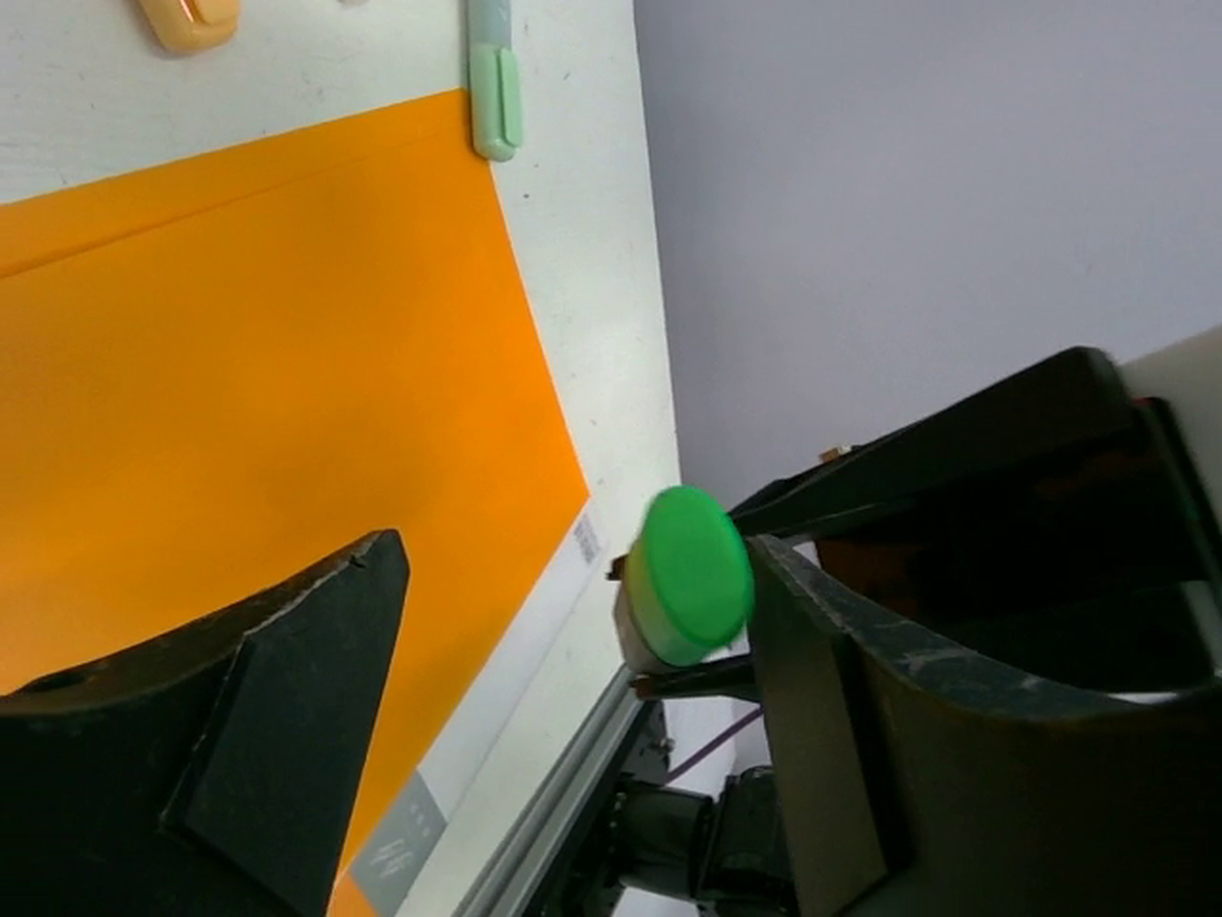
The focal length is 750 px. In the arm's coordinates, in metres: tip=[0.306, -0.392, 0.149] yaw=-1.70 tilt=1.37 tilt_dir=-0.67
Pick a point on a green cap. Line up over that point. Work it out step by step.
Green cap: pixel (690, 575)
Going straight down, the gripper lands at: (156, 548)
Error right in the image ≈ -0.010 m, ignoring height (the point only appears right of the landing spot because of the viewpoint)
Error up in the image ≈ -0.004 m
Image right, in the arm's axes = (cos(yaw), sin(yaw)) = (cos(-1.70), sin(-1.70)) = (-0.129, -0.992)
Image up, in the arm's axes = (-sin(yaw), cos(yaw)) = (0.992, -0.129)
Move = error right × image right + error up × image up = -0.010 × (-0.129, -0.992) + (-0.004) × (0.992, -0.129) = (-0.003, 0.010) m
Goal = tip + move = (0.306, -0.392) + (-0.003, 0.010) = (0.303, -0.382) m
Distance to move = √((-0.003)² + 0.010²) = 0.010 m
Lined up already (within 0.02 m)? 0.010 < 0.02, so yes
